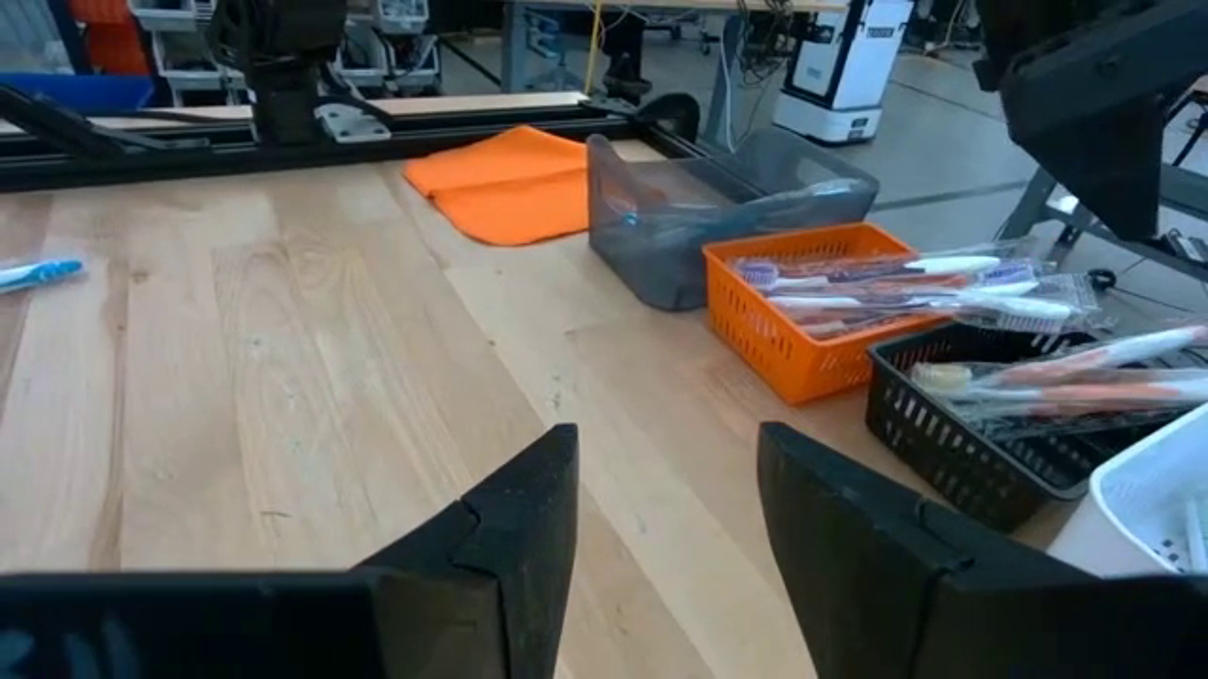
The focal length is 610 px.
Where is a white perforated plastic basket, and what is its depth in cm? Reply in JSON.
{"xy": [1122, 538], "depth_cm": 20.3}
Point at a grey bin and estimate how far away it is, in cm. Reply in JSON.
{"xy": [669, 206], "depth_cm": 39.3}
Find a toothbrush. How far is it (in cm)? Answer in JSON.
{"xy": [48, 272], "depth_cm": 37.6}
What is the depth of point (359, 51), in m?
1.99
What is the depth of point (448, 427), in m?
0.32
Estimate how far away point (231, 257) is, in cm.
42.5
